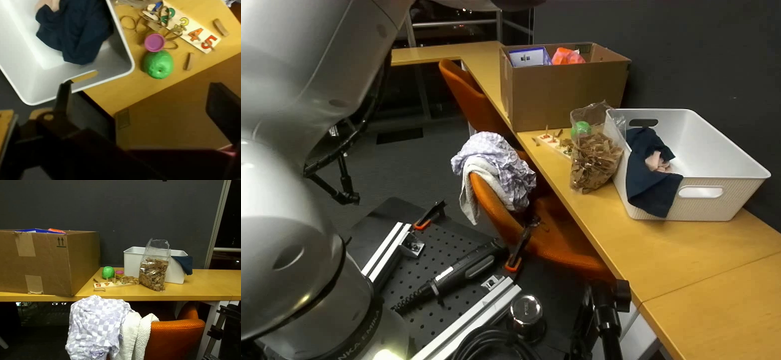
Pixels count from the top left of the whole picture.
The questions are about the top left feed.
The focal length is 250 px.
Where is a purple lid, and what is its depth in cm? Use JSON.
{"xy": [154, 42], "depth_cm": 63.1}
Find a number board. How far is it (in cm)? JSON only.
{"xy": [191, 30], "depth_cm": 65.6}
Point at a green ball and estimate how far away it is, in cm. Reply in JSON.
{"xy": [159, 65], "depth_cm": 64.1}
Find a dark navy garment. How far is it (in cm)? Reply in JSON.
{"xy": [82, 22], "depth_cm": 52.9}
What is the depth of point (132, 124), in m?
0.711
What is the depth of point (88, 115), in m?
0.740
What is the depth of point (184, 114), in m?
0.633
